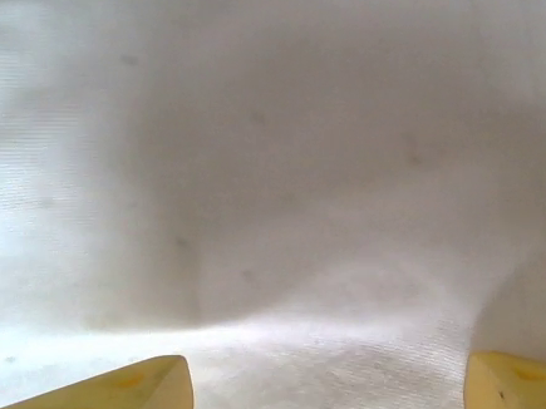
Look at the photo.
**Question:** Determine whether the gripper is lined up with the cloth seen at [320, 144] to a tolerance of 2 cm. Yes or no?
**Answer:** no

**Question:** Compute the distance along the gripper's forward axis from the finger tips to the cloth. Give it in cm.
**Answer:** Roughly 2.5 cm ahead of the tips.

